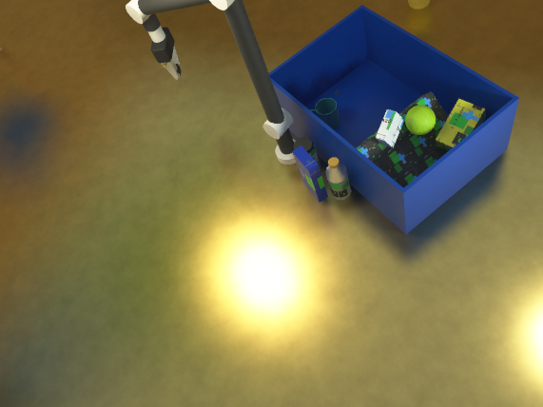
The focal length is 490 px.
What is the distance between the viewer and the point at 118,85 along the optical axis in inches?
80.02

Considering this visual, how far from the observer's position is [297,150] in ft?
4.59

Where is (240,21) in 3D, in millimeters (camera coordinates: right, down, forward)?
(-72, -423, 1154)

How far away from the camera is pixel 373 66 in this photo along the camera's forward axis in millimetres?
1724

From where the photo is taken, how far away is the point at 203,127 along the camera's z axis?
70.31 inches

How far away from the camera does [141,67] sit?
2052 mm

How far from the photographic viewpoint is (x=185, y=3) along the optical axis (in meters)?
1.23

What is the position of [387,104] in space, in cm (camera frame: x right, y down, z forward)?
(38.3, -32.8, 162.2)

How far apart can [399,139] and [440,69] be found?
0.840ft

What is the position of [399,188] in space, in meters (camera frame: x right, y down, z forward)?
(0.315, -0.037, 1.200)

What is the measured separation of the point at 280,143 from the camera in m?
1.53

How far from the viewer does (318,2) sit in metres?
1.98

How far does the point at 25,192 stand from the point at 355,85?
1259 mm

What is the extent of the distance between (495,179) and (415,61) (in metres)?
0.43

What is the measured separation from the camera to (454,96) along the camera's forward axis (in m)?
1.46

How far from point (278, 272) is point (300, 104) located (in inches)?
19.22
